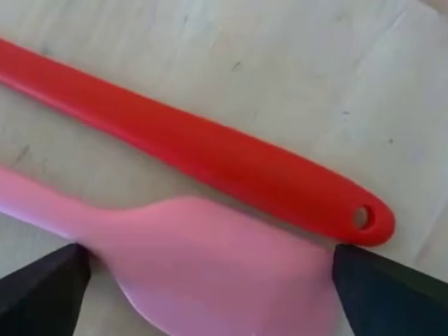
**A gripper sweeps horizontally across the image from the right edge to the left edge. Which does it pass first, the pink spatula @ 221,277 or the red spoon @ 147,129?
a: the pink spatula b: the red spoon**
a: the pink spatula

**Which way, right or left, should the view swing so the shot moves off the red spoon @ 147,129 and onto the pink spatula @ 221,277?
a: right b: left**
a: right

